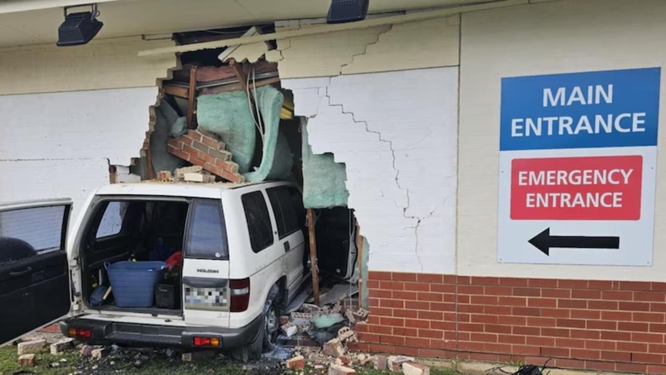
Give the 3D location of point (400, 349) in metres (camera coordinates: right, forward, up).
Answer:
(0.71, 4.31, -1.69)

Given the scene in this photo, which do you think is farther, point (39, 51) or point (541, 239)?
point (39, 51)

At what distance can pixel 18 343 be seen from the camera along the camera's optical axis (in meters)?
4.68

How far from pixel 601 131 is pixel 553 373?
2331 mm

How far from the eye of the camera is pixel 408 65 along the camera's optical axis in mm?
4195

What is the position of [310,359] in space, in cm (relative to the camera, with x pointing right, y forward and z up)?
(-24, 435, -181)

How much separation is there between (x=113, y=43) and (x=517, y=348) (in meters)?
5.65

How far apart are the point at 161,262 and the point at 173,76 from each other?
231cm

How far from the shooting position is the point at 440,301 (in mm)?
4195

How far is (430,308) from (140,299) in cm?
286

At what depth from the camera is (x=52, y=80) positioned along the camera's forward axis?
516 cm

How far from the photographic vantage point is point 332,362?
168 inches

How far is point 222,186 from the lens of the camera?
3.91 m

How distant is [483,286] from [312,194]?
2030 mm

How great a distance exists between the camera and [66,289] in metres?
3.76

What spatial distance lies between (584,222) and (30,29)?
6.18m

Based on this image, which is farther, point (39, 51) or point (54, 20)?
point (39, 51)

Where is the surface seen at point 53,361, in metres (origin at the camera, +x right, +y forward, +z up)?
(-2.93, 4.33, -1.82)

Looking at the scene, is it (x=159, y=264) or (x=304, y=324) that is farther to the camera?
(x=304, y=324)

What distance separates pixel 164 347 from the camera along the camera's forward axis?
11.9ft

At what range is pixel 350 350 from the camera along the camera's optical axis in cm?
440
